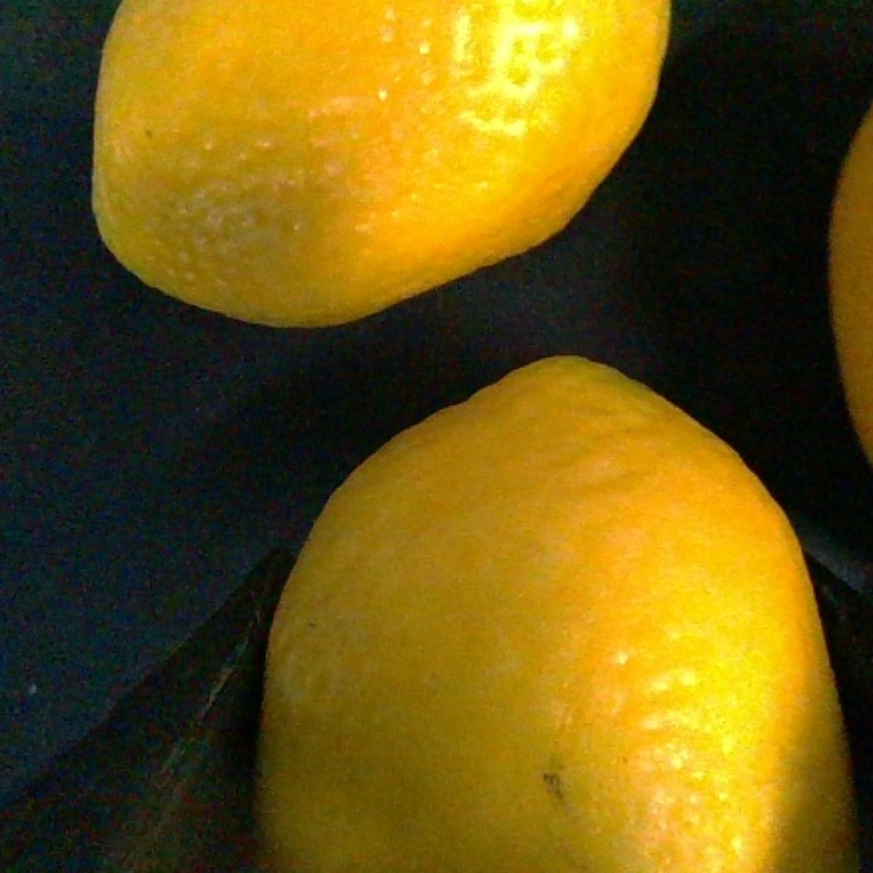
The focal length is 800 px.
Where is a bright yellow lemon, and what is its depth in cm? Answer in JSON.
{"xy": [546, 636], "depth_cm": 6.5}
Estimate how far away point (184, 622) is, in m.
0.136
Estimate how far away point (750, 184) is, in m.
0.119
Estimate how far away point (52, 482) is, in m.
0.144
